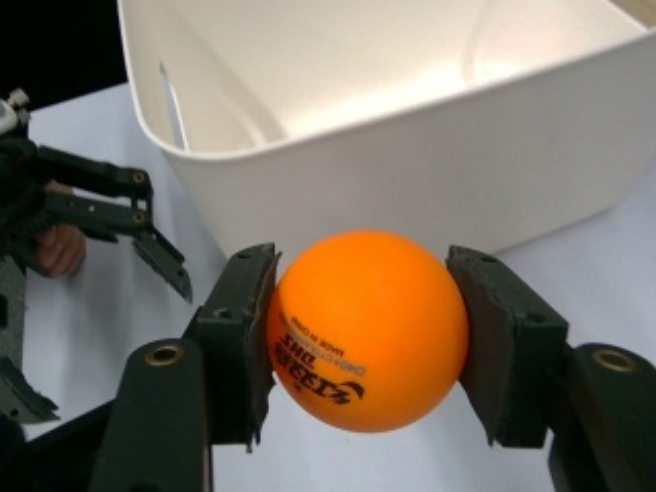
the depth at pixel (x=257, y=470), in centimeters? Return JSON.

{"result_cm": 22.6}

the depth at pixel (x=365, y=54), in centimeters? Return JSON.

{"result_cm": 32.6}

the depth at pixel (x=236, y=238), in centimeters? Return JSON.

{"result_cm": 18.3}

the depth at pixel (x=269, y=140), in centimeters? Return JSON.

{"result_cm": 34.1}

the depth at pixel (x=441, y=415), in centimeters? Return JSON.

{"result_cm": 23.2}

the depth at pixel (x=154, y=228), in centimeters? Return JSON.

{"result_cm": 22.4}

